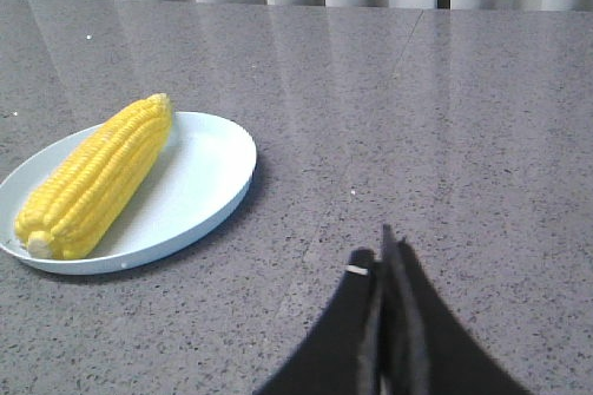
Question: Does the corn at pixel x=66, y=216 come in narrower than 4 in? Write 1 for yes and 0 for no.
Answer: 1

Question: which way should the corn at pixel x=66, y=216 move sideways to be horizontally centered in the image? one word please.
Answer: right

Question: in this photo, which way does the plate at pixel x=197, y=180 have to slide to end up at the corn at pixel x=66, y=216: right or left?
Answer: left

